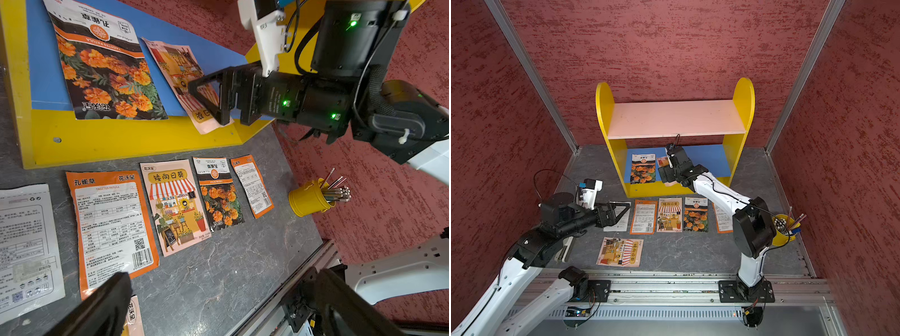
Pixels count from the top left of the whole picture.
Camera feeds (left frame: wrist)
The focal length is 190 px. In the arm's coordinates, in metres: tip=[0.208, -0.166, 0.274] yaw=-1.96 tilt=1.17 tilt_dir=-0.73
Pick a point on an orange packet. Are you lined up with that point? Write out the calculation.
Orange packet: pixel (113, 226)
Spot straight below the gripper: (104, 297)
Gap right in the image ≈ -0.016 m (measured parallel to the ground, though from here the point appears right of the landing spot)
Gap up in the image ≈ 0.089 m
Image right, in the arm's axes = (cos(yaw), sin(yaw)) = (cos(-1.96), sin(-1.96)) = (-0.379, -0.925)
Image up, in the arm's axes = (-sin(yaw), cos(yaw)) = (0.925, -0.379)
Move = gap right * image right + gap up * image up = -0.016 * (-0.379, -0.925) + 0.089 * (0.925, -0.379) = (0.088, -0.019) m
New position = tip + move = (0.208, -0.166) + (0.088, -0.019) = (0.296, -0.185) m
Distance to move = sqrt(0.088^2 + (-0.019)^2) = 0.090 m
Lined up (within 0.02 m)? 0.090 >= 0.02, so no
